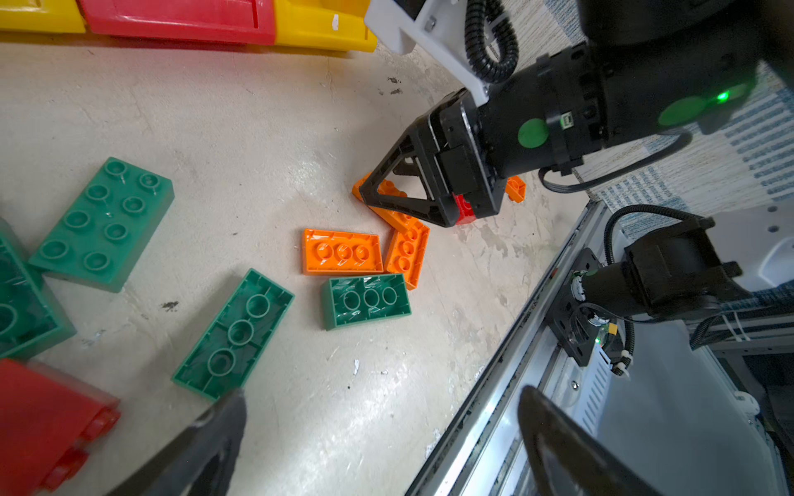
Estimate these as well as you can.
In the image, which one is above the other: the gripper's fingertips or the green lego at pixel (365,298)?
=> The green lego at pixel (365,298).
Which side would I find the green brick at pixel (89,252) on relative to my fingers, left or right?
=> Left.
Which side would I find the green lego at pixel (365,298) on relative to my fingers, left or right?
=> Left.
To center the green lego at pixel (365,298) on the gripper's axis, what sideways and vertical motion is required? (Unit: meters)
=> Left: 0.01 meters / down: 0.05 meters.
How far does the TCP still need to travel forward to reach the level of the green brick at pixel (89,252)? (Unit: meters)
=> Roughly 0.06 meters.
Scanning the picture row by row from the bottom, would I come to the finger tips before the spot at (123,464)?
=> No.
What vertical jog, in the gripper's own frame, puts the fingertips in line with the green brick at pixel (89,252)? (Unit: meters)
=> Up: 0.02 meters.
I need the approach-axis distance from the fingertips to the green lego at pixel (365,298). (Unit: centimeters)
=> Roughly 11 centimeters.
